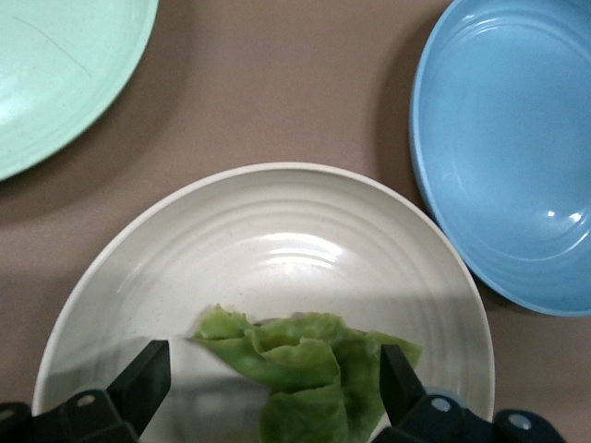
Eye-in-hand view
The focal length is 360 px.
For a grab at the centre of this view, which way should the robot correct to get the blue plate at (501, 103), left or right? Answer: right
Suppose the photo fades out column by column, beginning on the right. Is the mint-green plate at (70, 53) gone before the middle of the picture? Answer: no
